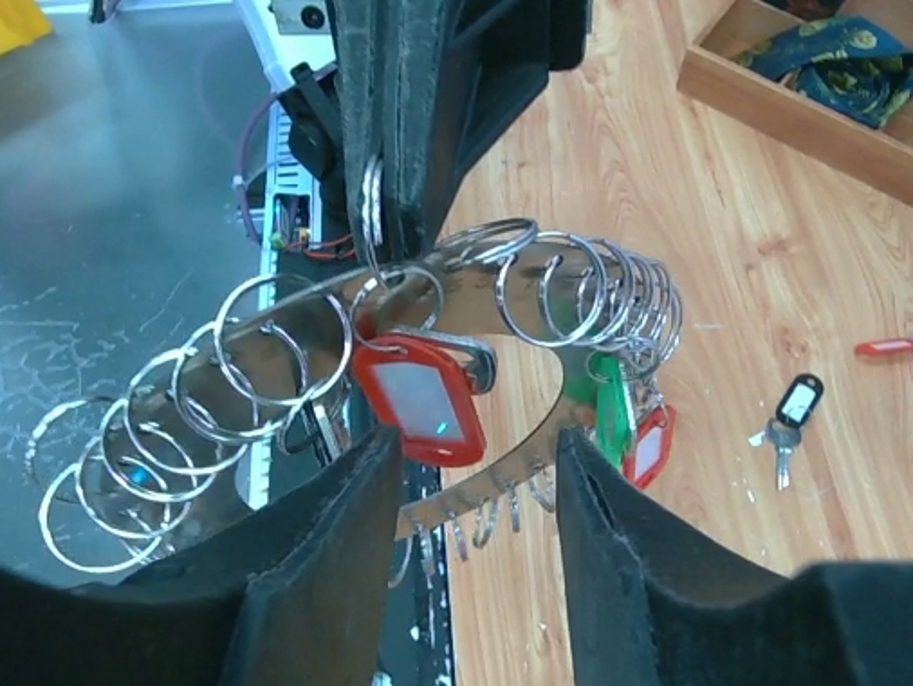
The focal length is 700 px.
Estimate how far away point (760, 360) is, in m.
0.53
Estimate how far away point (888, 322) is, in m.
0.54
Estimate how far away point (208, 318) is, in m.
0.54
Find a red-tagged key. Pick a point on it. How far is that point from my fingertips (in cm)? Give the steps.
Where the fingertips would meet: pixel (476, 445), depth ≈ 14.9 cm
Red-tagged key: pixel (419, 398), depth ≈ 13.1 cm
Forward = object depth - fingertip depth = 13.1 - 14.9 = -1.8 cm
Right of the fingertips ≈ -1.0 cm
Down from the fingertips ≈ -1.1 cm
Total distance = √(forward² + right² + down²) = √((-1.8)² + (-1.0)² + (-1.1)²) = 2.3 cm
